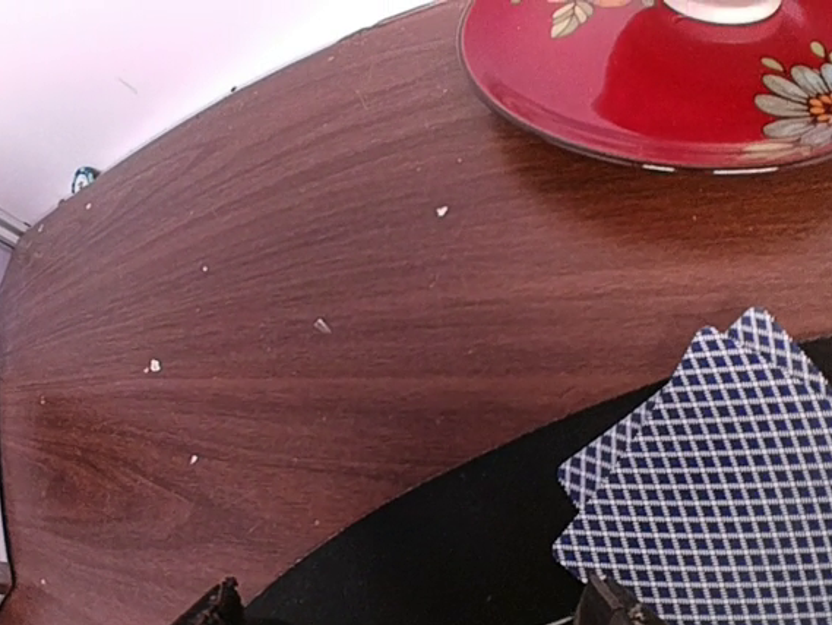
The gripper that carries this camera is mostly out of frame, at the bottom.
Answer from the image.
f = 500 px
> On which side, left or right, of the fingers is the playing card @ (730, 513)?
right
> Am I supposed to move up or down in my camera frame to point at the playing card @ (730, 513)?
up
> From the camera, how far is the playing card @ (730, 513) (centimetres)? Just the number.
8.5
